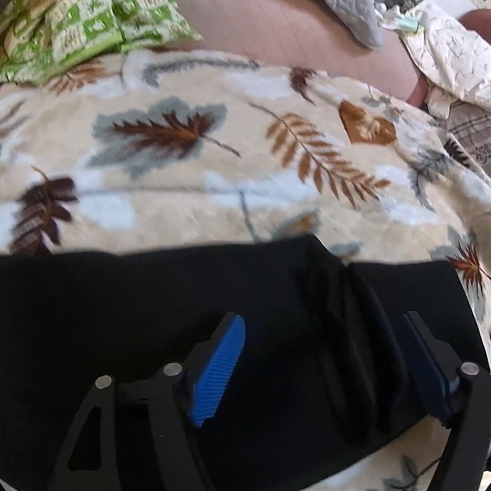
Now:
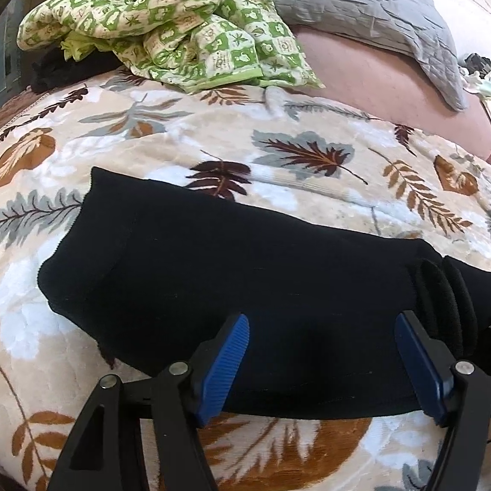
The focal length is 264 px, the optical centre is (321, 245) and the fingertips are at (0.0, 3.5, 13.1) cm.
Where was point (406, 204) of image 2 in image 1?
[296, 173]
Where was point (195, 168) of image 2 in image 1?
[22, 198]
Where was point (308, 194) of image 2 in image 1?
[150, 197]
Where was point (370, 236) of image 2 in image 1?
[223, 248]
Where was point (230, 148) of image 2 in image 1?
[65, 152]
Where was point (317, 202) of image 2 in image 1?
[160, 207]
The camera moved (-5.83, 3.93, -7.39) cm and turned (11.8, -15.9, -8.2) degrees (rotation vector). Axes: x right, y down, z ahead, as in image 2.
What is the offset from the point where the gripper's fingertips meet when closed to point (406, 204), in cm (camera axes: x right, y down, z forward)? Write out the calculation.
Match in image 1: (296, 173)
Lens distortion: too large to triangulate
Estimated depth ~ 33.6 cm
Right of the camera ~ 11.2 cm
Down from the camera ~ -5.4 cm
From the fingertips = (right, down, depth) - fingertips = (11.2, -5.4, 33.6) - (0.0, 3.5, 13.1) = (11.2, -8.9, 20.5) cm
Between the fingers? no
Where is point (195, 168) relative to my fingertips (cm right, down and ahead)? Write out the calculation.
Match in image 1: (22, 198)
Lens distortion: too large to triangulate
Estimated depth ~ 23.0 cm
Right of the camera ~ -12.3 cm
Down from the camera ~ -7.6 cm
From the fingertips = (right, down, depth) - fingertips = (-12.3, -7.6, 23.0) - (0.0, 3.5, 13.1) = (-12.3, -11.1, 9.9) cm
Between the fingers? no
